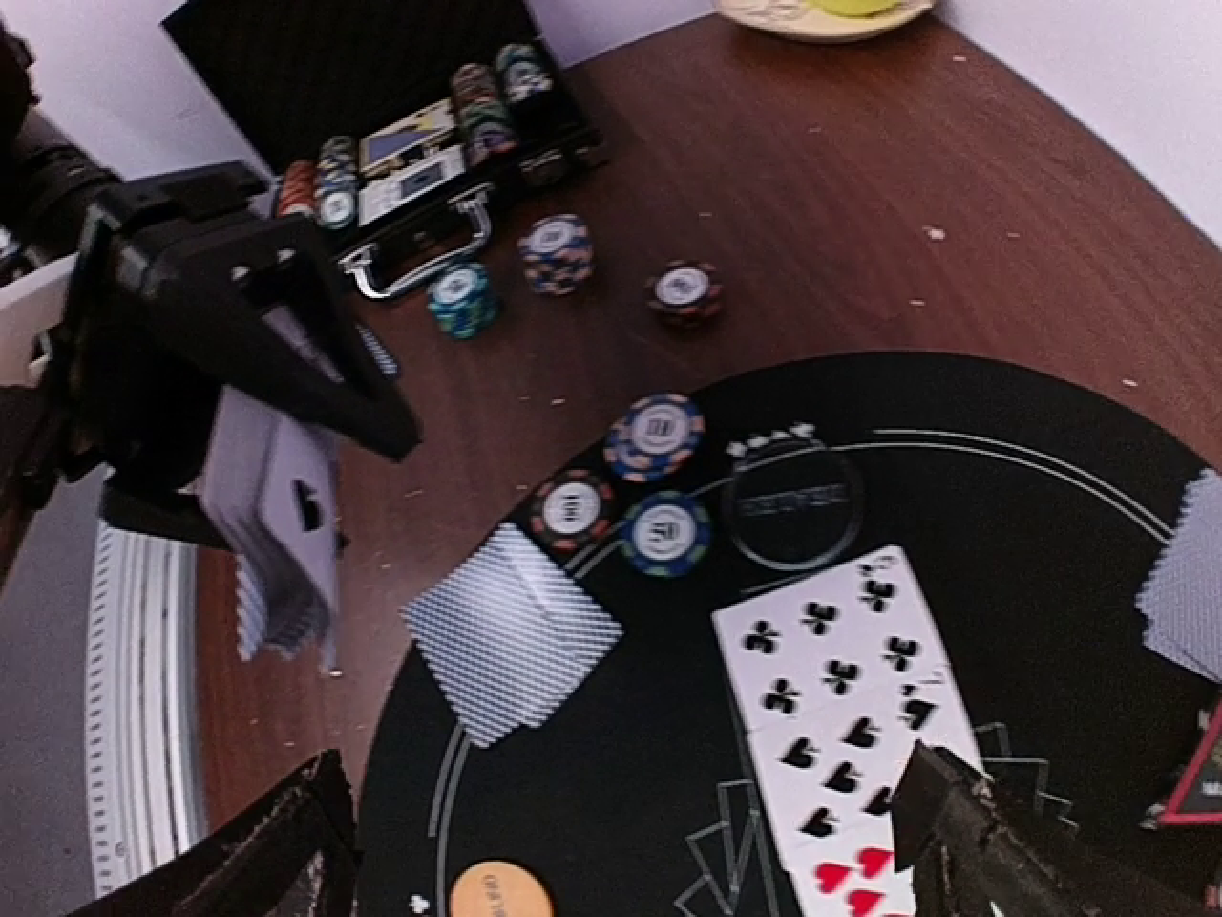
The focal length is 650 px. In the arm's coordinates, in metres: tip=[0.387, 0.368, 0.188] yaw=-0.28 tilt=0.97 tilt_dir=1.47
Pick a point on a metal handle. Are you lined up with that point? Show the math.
Metal handle: at (472, 201)
Where the gripper would land if lowered straight down: (734, 796)
Offset right in the picture: about -0.142 m
Offset up in the picture: about 0.368 m
Picture right, in the arm's axes = (cos(yaw), sin(yaw)) = (cos(-0.28), sin(-0.28)) = (0.961, -0.276)
Picture up, in the arm's axes = (-sin(yaw), cos(yaw)) = (0.276, 0.961)
Move = offset right * picture right + offset up * picture up = -0.142 * (0.961, -0.276) + 0.368 * (0.276, 0.961) = (-0.035, 0.393) m
Target = tip + move = (0.387, 0.368) + (-0.035, 0.393) = (0.352, 0.761) m
Length of the move = sqrt((-0.035)^2 + 0.393^2) = 0.395 m
Lined up (within 0.02 m)? 0.395 >= 0.02, so no
